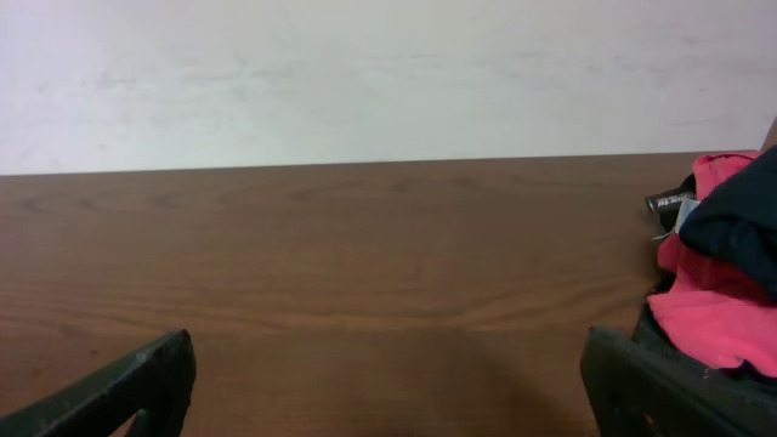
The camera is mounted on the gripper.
Q: For the next grasp on the fabric near (716, 311), shift left or shift right?
A: Right
Q: Robot, how far forward along the approach axis is the fabric near (716, 311) from your fingertips in centimeters?
A: Around 15.6cm
